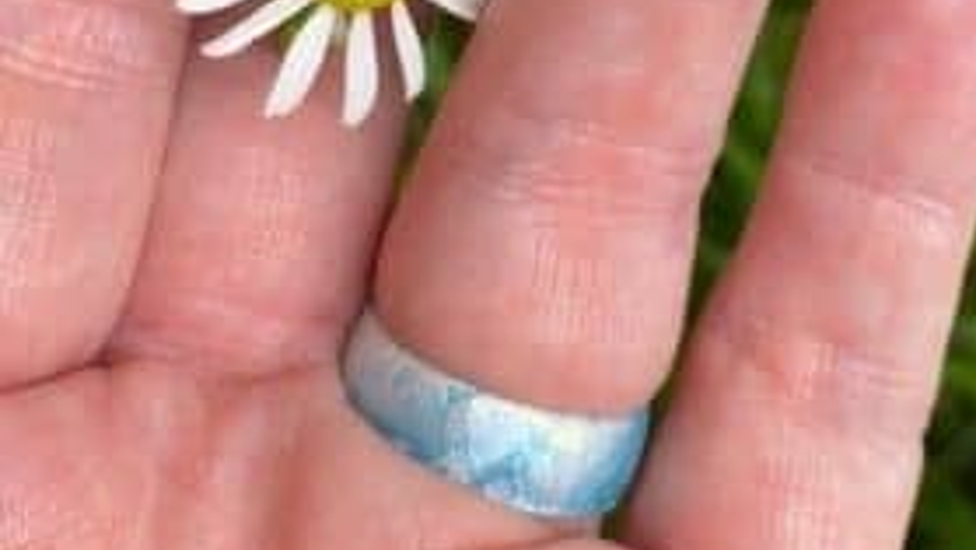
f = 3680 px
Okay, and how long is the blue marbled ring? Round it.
Roughly 1 in at its longest.
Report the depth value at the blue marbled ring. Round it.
I'd say 10 in.
